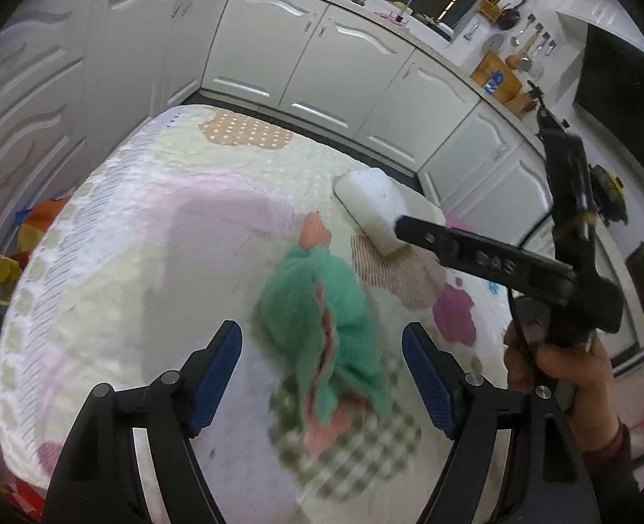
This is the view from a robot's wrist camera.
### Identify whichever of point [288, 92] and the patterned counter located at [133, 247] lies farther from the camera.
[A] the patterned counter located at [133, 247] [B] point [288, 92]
B

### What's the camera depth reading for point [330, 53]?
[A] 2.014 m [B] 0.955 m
B

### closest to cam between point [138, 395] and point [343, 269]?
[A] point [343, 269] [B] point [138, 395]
B

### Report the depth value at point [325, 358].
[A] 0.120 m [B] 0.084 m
A

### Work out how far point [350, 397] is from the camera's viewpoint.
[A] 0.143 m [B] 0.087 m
A

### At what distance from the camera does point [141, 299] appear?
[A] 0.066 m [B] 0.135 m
B

